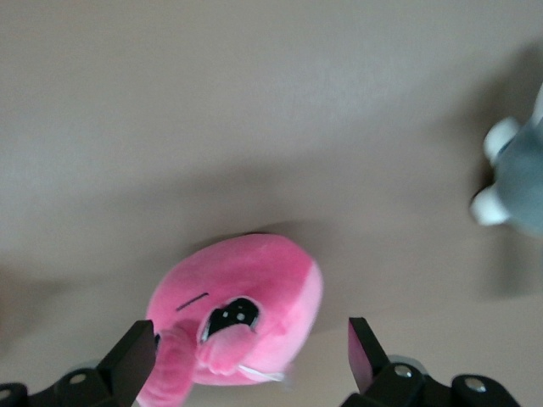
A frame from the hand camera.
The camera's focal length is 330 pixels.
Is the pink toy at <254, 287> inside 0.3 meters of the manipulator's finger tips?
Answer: Yes.
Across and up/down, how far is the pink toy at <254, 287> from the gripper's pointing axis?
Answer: 0.004 meters left; 0.024 meters down.
